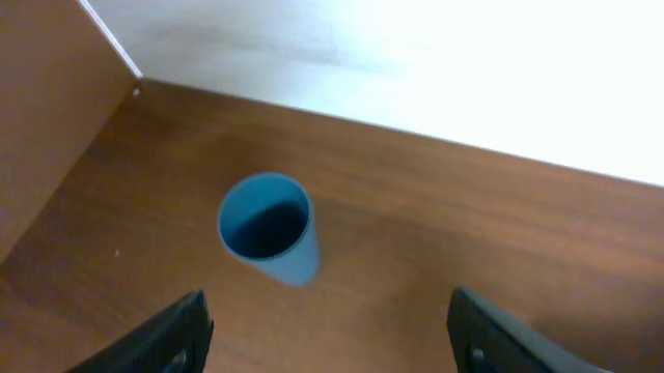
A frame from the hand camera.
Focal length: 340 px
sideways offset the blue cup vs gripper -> 7.8cm to the left
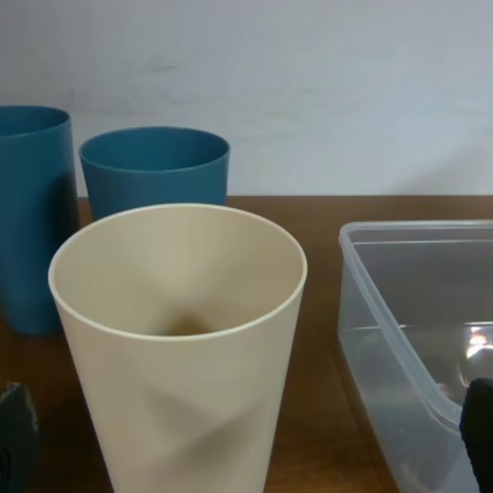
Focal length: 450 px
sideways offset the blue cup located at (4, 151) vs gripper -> 15.9cm to the left
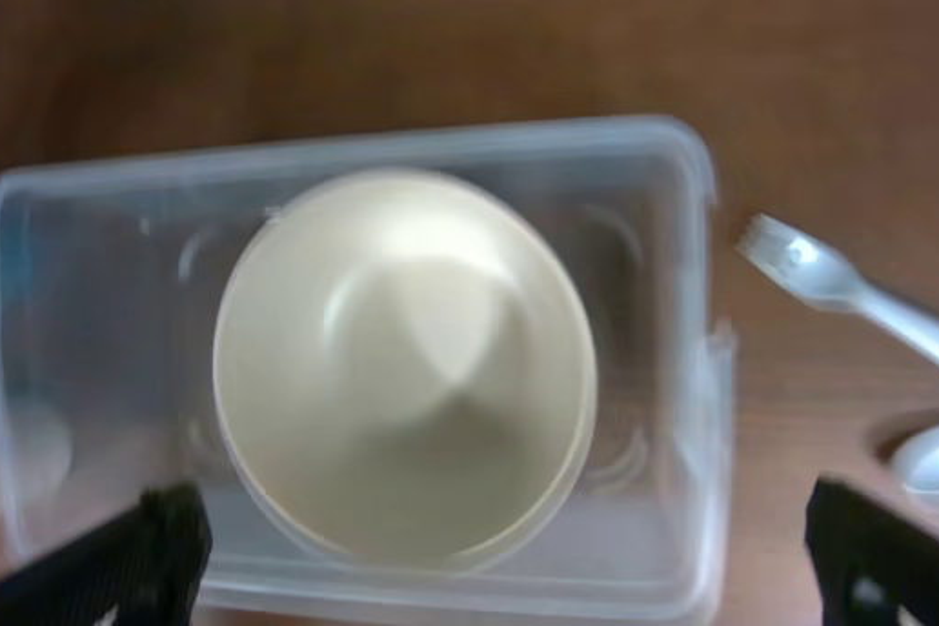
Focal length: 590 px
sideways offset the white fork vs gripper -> 15.1cm to the right
